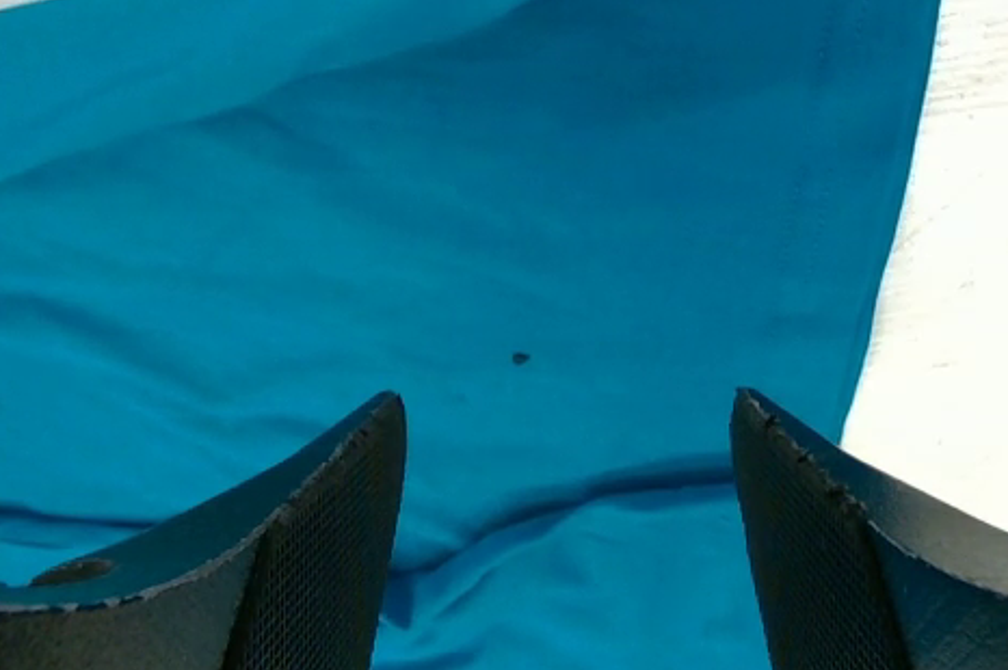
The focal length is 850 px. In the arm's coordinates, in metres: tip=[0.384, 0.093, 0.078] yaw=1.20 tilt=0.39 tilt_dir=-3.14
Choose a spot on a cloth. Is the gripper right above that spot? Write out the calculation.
Cloth: pixel (548, 169)
Going straight down, the gripper lands at: (613, 225)
Gap right in the image ≈ -0.015 m
Gap up in the image ≈ 0.014 m
Image right, in the arm's axes = (cos(yaw), sin(yaw)) = (cos(1.20), sin(1.20)) = (0.362, 0.932)
Image up, in the arm's axes = (-sin(yaw), cos(yaw)) = (-0.932, 0.362)
Move = gap right × image right + gap up × image up = -0.015 × (0.362, 0.932) + 0.014 × (-0.932, 0.362) = (-0.018, -0.009) m
Target = tip + move = (0.384, 0.093) + (-0.018, -0.009) = (0.366, 0.084) m
Length of the move = √((-0.018)² + (-0.009)²) = 0.02012 m
Lined up (within 0.02 m)? 0.02012 ≥ 0.02, so no
